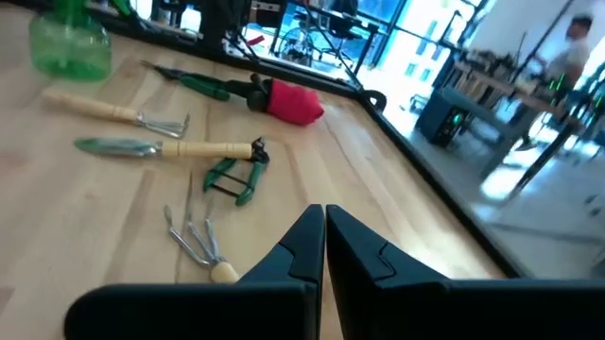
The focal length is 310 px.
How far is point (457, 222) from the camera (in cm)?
43.1
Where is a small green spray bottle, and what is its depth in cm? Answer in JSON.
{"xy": [70, 45], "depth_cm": 37.9}
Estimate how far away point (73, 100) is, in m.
0.335
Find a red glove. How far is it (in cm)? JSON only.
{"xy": [295, 107], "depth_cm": 50.0}
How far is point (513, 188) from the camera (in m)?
3.191
